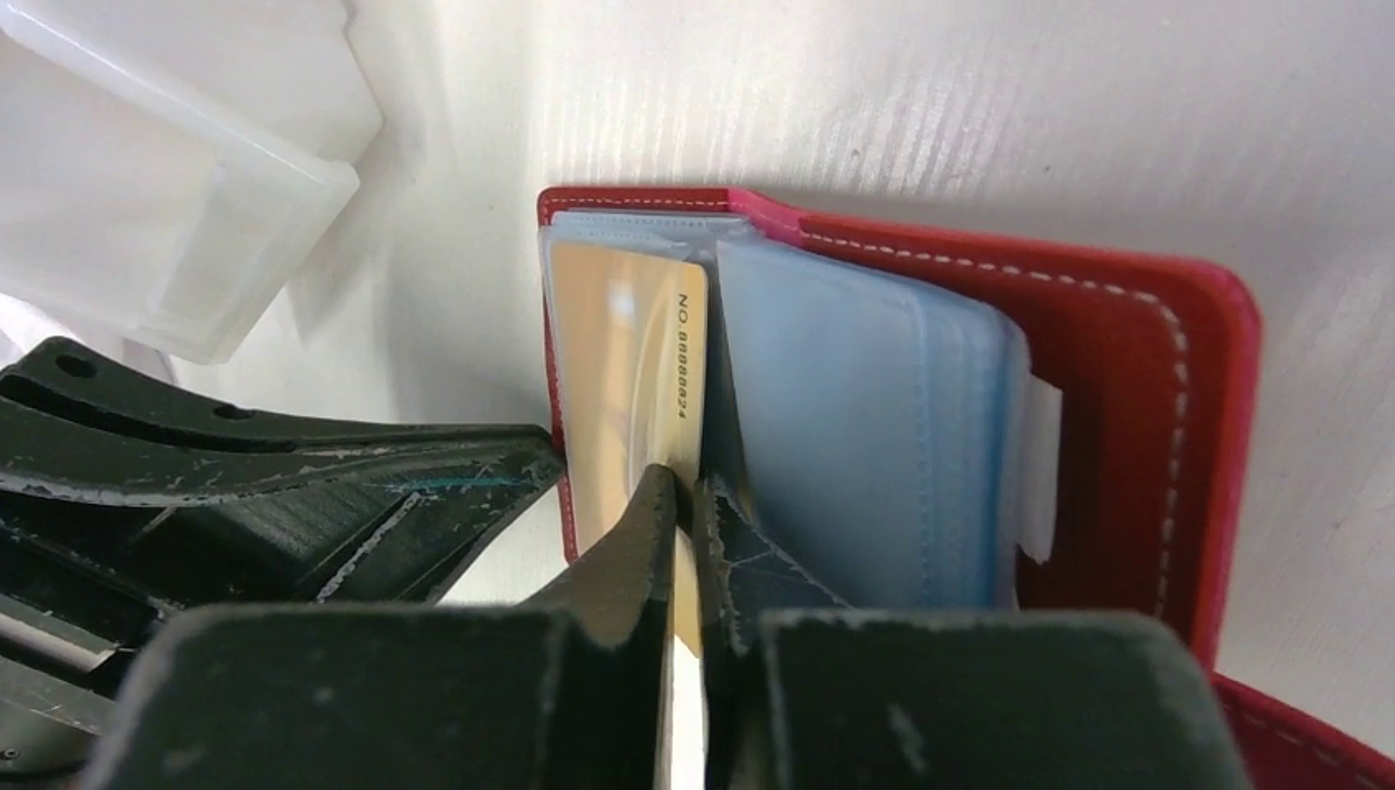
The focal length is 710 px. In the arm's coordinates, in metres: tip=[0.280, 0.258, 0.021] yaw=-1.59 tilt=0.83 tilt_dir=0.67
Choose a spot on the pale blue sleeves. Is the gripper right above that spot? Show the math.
Pale blue sleeves: at (857, 413)
Spot straight below the gripper: (727, 454)
Gap right in the image ≈ 0.041 m
Gap up in the image ≈ 0.024 m
Image right, in the arm's axes = (cos(yaw), sin(yaw)) = (cos(-1.59), sin(-1.59)) = (-0.019, -1.000)
Image up, in the arm's axes = (-sin(yaw), cos(yaw)) = (1.000, -0.019)
Move = gap right × image right + gap up × image up = 0.041 × (-0.019, -1.000) + 0.024 × (1.000, -0.019) = (0.023, -0.041) m
Goal = tip + move = (0.280, 0.258) + (0.023, -0.041) = (0.303, 0.217) m
Length of the move = √(0.023² + (-0.041)²) = 0.047 m
Lined up (within 0.02 m)? 0.047 ≥ 0.02, so no
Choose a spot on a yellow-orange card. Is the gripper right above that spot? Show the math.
Yellow-orange card: at (625, 364)
Spot straight below the gripper: (727, 454)
Gap right in the image ≈ -0.017 m
Gap up in the image ≈ 0.022 m
Image right, in the arm's axes = (cos(yaw), sin(yaw)) = (cos(-1.59), sin(-1.59)) = (-0.019, -1.000)
Image up, in the arm's axes = (-sin(yaw), cos(yaw)) = (1.000, -0.019)
Move = gap right × image right + gap up × image up = -0.017 × (-0.019, -1.000) + 0.022 × (1.000, -0.019) = (0.022, 0.017) m
Goal = tip + move = (0.280, 0.258) + (0.022, 0.017) = (0.302, 0.275) m
Length of the move = √(0.022² + 0.017²) = 0.028 m
Lined up (within 0.02 m)? 0.028 ≥ 0.02, so no
